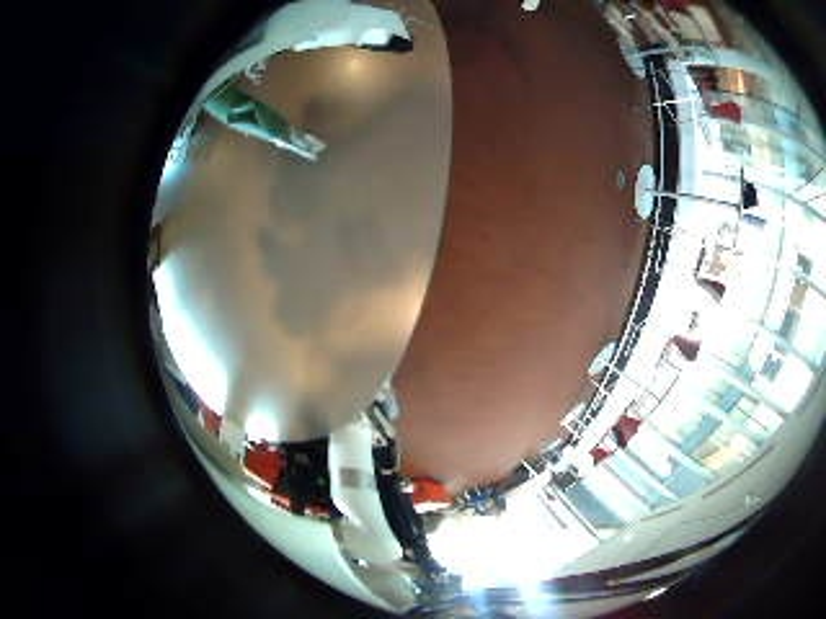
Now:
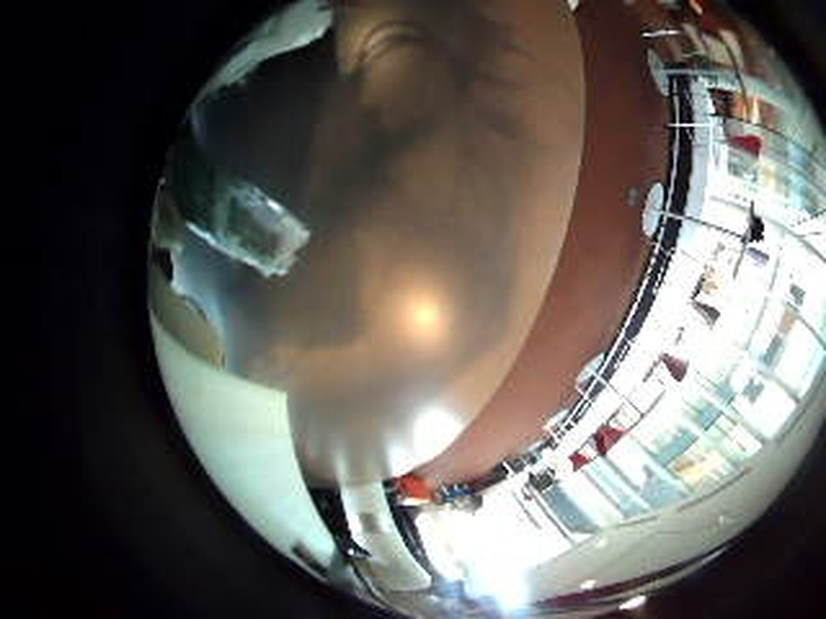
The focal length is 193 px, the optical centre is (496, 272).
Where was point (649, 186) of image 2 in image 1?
[637, 168]
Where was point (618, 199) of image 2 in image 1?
[606, 184]
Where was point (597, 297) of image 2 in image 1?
[598, 283]
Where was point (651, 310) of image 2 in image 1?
[657, 292]
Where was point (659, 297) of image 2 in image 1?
[662, 278]
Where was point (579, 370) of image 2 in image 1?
[590, 360]
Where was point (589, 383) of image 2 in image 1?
[604, 373]
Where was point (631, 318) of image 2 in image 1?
[637, 303]
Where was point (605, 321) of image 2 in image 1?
[611, 307]
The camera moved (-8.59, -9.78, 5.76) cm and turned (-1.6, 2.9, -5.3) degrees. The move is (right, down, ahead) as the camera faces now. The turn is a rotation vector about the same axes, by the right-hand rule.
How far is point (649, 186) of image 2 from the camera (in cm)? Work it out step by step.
Same point in image 1: (637, 168)
Lens distortion: too large to triangulate
Depth ≈ 146.7 cm
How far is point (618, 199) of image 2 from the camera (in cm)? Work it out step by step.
Same point in image 1: (606, 184)
Lens distortion: too large to triangulate
Depth ≈ 129.2 cm
